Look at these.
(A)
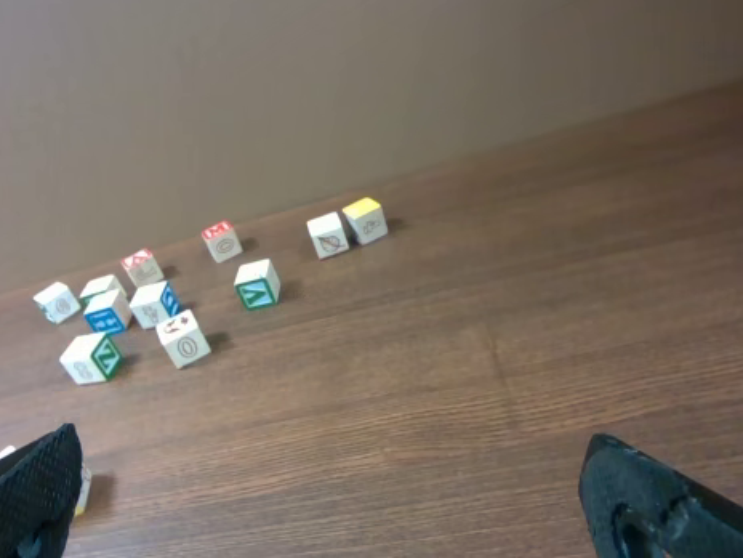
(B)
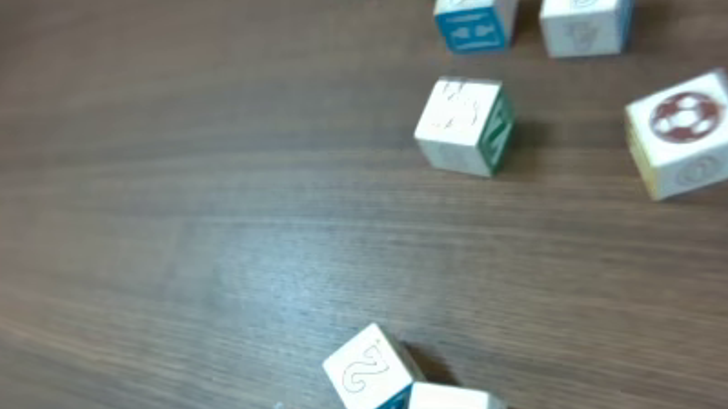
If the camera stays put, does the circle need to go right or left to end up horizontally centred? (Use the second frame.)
left
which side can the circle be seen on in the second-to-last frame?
left
